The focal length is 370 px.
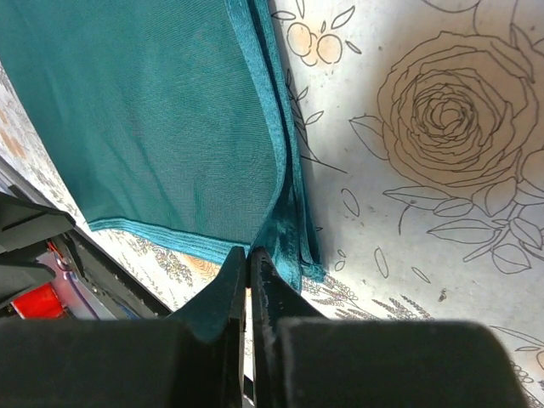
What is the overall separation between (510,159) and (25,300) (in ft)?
3.241

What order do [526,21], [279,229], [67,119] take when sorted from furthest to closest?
[67,119] > [279,229] > [526,21]

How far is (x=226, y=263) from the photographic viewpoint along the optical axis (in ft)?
0.399

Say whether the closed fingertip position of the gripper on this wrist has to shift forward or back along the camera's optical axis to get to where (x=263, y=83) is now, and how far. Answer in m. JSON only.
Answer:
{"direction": "back", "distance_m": 0.027}

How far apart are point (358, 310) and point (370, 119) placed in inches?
3.23

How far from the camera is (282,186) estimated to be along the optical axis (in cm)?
13.7

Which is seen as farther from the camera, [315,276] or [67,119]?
[67,119]

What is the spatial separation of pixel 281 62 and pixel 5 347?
0.108 metres

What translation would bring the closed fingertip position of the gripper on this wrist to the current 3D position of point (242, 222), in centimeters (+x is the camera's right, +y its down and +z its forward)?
(-0.5, -1.1, 2.6)

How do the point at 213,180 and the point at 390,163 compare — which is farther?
the point at 213,180

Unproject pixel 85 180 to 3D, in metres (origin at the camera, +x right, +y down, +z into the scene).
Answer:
(-0.143, -0.018, 0.273)

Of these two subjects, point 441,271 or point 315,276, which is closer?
point 441,271

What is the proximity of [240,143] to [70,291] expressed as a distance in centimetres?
69.8

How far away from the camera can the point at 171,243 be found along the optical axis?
0.233 m

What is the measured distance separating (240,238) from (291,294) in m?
0.093

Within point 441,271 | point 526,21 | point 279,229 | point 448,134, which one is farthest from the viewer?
point 279,229

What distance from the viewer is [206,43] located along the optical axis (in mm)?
134

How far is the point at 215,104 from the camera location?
0.148 metres

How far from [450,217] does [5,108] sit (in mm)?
428

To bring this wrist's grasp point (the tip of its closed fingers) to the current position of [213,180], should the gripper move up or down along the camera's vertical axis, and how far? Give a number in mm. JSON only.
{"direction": "up", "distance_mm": 31}

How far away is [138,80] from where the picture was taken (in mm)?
175

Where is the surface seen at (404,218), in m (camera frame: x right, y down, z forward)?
(0.041, 0.004, 0.116)

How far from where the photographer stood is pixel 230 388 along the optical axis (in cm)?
5.7

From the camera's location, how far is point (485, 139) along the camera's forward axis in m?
0.090

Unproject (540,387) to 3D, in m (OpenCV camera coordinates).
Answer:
(0.081, 0.055, 0.114)

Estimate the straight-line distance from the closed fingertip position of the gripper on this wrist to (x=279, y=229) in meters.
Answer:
0.016

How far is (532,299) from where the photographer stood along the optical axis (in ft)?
0.336
